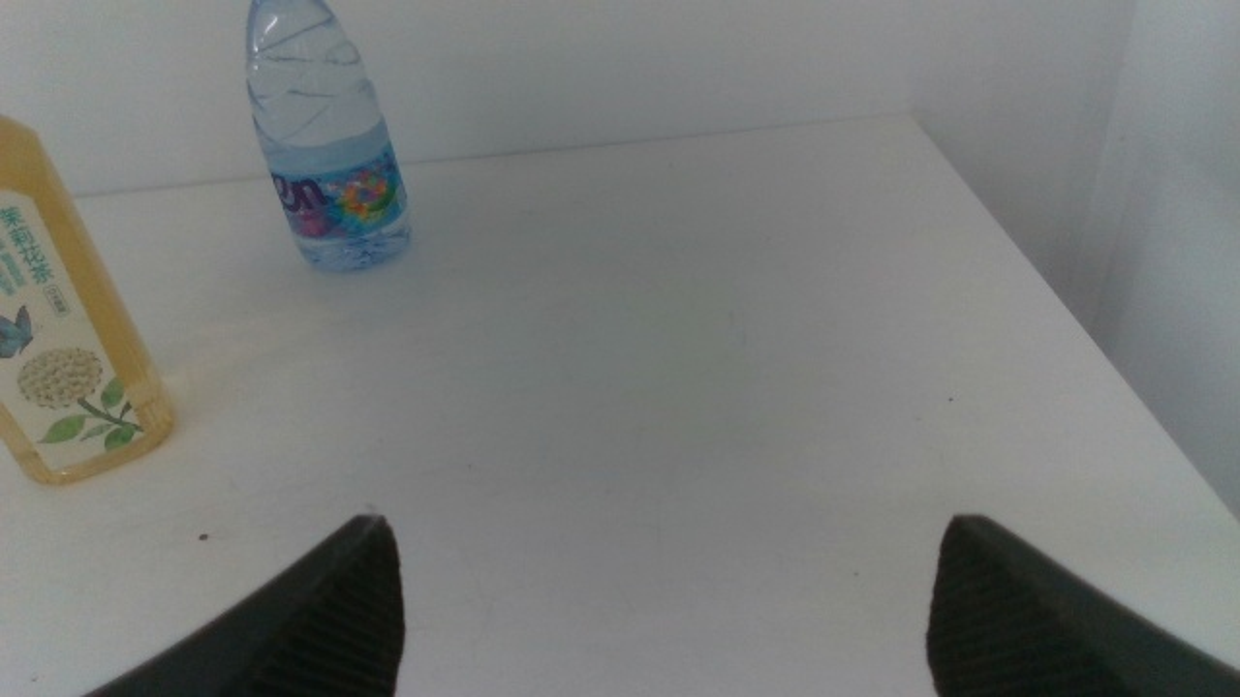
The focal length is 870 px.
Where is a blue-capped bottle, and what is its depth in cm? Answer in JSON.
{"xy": [320, 124], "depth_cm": 44.9}
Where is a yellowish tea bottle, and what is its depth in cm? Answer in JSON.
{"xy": [84, 399], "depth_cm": 35.4}
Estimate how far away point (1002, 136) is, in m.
0.625
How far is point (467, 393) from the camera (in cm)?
39.2
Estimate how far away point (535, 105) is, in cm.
59.6
